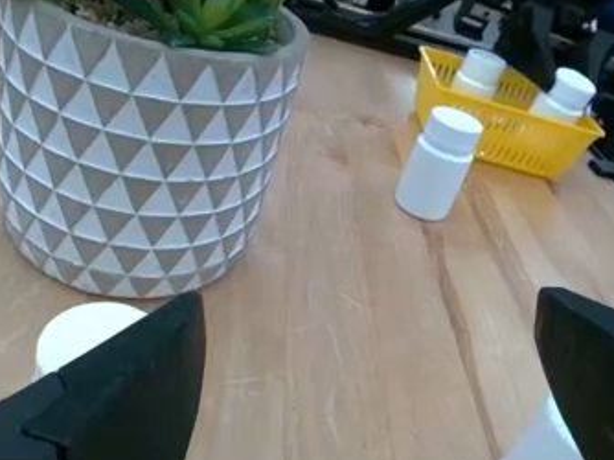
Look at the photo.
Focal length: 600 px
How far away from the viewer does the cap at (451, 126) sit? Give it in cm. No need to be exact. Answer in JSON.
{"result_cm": 38}
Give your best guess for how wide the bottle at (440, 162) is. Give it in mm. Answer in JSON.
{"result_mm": 38}
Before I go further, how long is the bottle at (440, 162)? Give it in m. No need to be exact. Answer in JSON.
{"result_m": 0.08}
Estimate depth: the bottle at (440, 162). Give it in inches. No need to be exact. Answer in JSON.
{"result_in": 15}
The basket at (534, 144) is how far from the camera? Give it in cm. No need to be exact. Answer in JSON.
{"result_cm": 50}
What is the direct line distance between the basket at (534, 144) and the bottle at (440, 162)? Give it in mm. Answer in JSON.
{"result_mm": 152}
